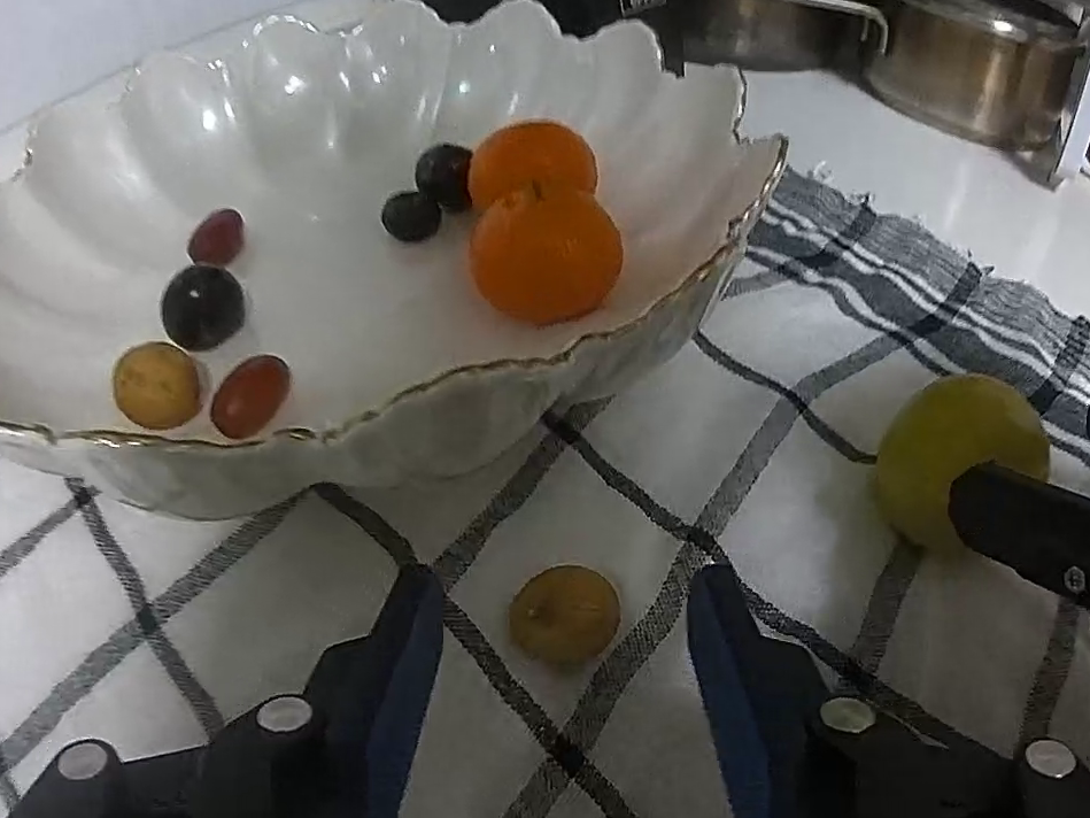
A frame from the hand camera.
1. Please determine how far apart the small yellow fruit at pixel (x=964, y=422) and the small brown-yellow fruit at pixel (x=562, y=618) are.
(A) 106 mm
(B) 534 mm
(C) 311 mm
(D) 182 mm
A
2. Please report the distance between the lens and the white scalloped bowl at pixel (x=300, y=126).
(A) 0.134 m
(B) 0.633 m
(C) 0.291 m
C
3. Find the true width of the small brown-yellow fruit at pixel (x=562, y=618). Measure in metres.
0.023 m
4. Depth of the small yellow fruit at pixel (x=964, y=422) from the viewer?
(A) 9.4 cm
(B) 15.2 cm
B
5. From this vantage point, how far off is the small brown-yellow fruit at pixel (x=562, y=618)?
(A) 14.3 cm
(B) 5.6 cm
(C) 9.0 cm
A
